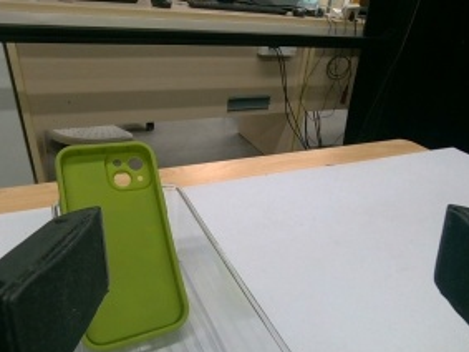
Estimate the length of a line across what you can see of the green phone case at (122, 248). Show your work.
Actual size ≈ 15.1 cm
Endpoints: (103, 145), (139, 339)
Size in pixels = √((139 - 103)² + (339 - 145)²) = 197 px
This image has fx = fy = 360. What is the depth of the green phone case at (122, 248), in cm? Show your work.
Distance from the camera = focal length · actual size / size in pixels = 360 · 15.1 / 197 = 27.6 cm
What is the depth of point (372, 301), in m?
0.31
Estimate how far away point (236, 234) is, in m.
0.38
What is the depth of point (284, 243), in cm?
37.5
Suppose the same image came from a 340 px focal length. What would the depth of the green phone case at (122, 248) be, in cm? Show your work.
Distance from the camera = focal length · actual size / size in pixels = 340 · 15.1 / 197 = 26.1 cm
